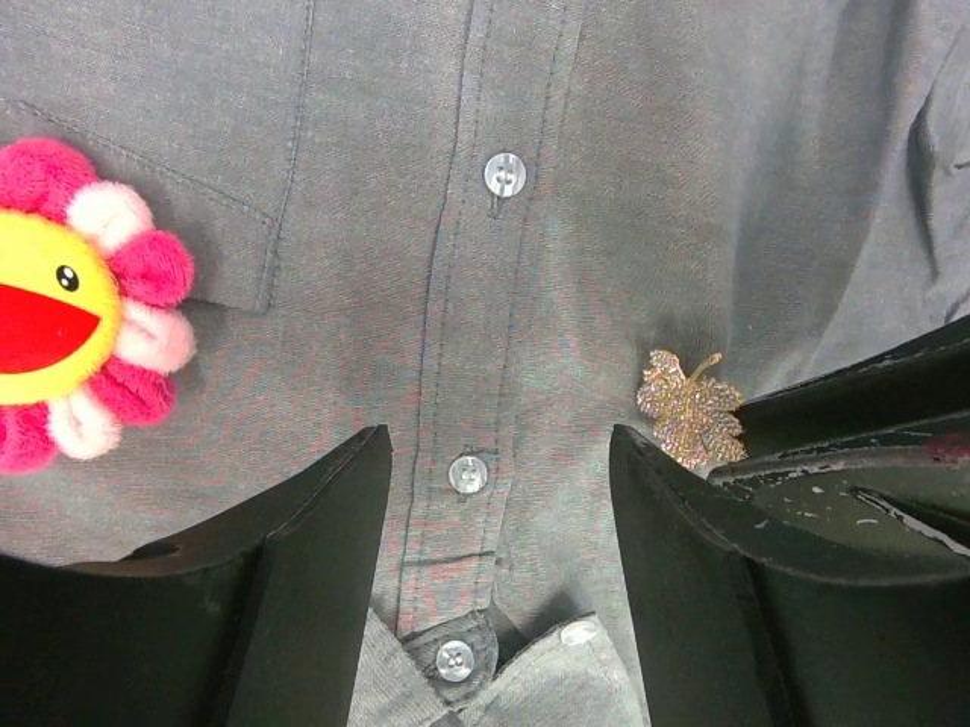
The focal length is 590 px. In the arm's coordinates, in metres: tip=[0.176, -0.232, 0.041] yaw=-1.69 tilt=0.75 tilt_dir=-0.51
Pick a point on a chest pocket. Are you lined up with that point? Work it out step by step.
Chest pocket: pixel (176, 97)
Spot straight below the gripper: (466, 413)
Offset right in the picture ≈ -0.069 m
Offset up in the picture ≈ 0.082 m
Picture right, in the arm's axes = (cos(yaw), sin(yaw)) = (cos(-1.69), sin(-1.69)) = (-0.119, -0.993)
Picture up, in the arm's axes = (-sin(yaw), cos(yaw)) = (0.993, -0.119)
Move = offset right × picture right + offset up × picture up = -0.069 × (-0.119, -0.993) + 0.082 × (0.993, -0.119) = (0.090, 0.059) m
Target = tip + move = (0.176, -0.232) + (0.090, 0.059) = (0.266, -0.173) m
Length of the move = √(0.090² + 0.059²) = 0.108 m
Lined up (within 0.02 m)? 0.108 ≥ 0.02, so no
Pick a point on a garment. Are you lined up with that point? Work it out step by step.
Garment: pixel (746, 190)
Spot straight below the gripper: (466, 413)
Offset right in the picture ≈ 0.094 m
Offset up in the picture ≈ 0.066 m
Picture right, in the arm's axes = (cos(yaw), sin(yaw)) = (cos(-1.69), sin(-1.69)) = (-0.119, -0.993)
Picture up, in the arm's axes = (-sin(yaw), cos(yaw)) = (0.993, -0.119)
Move = offset right × picture right + offset up × picture up = 0.094 × (-0.119, -0.993) + 0.066 × (0.993, -0.119) = (0.054, -0.101) m
Target = tip + move = (0.176, -0.232) + (0.054, -0.101) = (0.230, -0.333) m
Length of the move = √(0.054² + (-0.101)²) = 0.115 m
Lined up (within 0.02 m)? 0.115 ≥ 0.02, so no
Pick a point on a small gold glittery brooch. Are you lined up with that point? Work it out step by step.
Small gold glittery brooch: pixel (694, 427)
Spot straight below the gripper: (466, 413)
Offset right in the picture ≈ 0.065 m
Offset up in the picture ≈ -0.006 m
Picture right, in the arm's axes = (cos(yaw), sin(yaw)) = (cos(-1.69), sin(-1.69)) = (-0.119, -0.993)
Picture up, in the arm's axes = (-sin(yaw), cos(yaw)) = (0.993, -0.119)
Move = offset right × picture right + offset up × picture up = 0.065 × (-0.119, -0.993) + (-0.006) × (0.993, -0.119) = (-0.014, -0.064) m
Target = tip + move = (0.176, -0.232) + (-0.014, -0.064) = (0.162, -0.296) m
Length of the move = √((-0.014)² + (-0.064)²) = 0.066 m
Lined up (within 0.02 m)? 0.066 ≥ 0.02, so no
